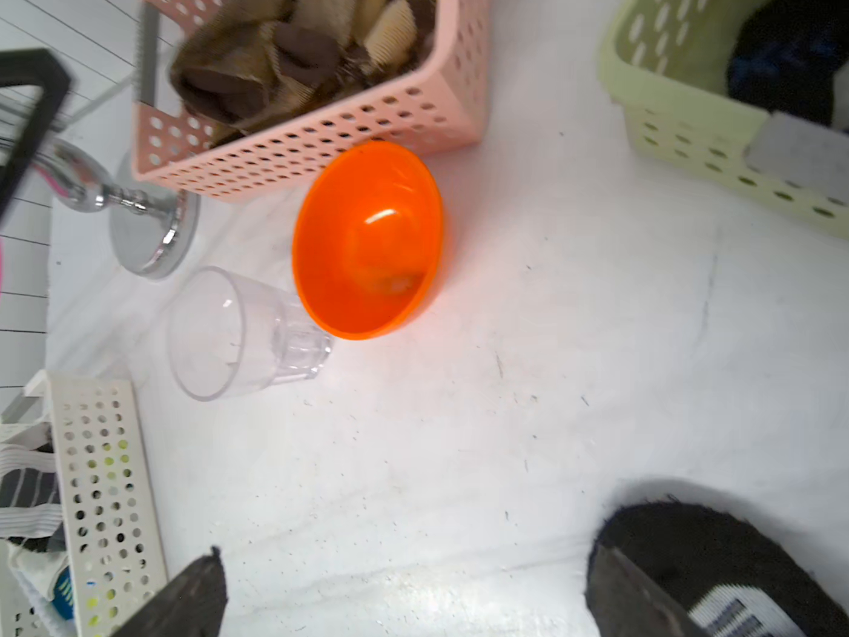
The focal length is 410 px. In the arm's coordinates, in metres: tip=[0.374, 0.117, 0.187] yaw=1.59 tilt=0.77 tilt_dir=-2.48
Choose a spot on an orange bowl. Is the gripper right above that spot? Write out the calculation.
Orange bowl: pixel (370, 229)
Spot straight below the gripper: (548, 475)
Gap right in the picture ≈ -0.110 m
Gap up in the picture ≈ 0.151 m
Picture right, in the arm's axes = (cos(yaw), sin(yaw)) = (cos(1.59), sin(1.59)) = (-0.019, 1.000)
Picture up, in the arm's axes = (-sin(yaw), cos(yaw)) = (-1.000, -0.019)
Move = gap right * picture right + gap up * picture up = -0.110 * (-0.019, 1.000) + 0.151 * (-1.000, -0.019) = (-0.149, -0.113) m
Target = tip + move = (0.374, 0.117) + (-0.149, -0.113) = (0.225, 0.004) m
Length of the move = sqrt((-0.149)^2 + (-0.113)^2) = 0.187 m
Lined up (within 0.02 m)? 0.187 >= 0.02, so no
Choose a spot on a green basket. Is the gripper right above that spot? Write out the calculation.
Green basket: pixel (670, 40)
Spot straight below the gripper: (548, 475)
Gap right in the picture ≈ 0.070 m
Gap up in the picture ≈ 0.192 m
Picture right, in the arm's axes = (cos(yaw), sin(yaw)) = (cos(1.59), sin(1.59)) = (-0.019, 1.000)
Picture up, in the arm's axes = (-sin(yaw), cos(yaw)) = (-1.000, -0.019)
Move = gap right * picture right + gap up * picture up = 0.070 * (-0.019, 1.000) + 0.192 * (-1.000, -0.019) = (-0.193, 0.066) m
Target = tip + move = (0.374, 0.117) + (-0.193, 0.066) = (0.181, 0.183) m
Length of the move = sqrt((-0.193)^2 + 0.066^2) = 0.204 m
Lined up (within 0.02 m)? 0.204 >= 0.02, so no
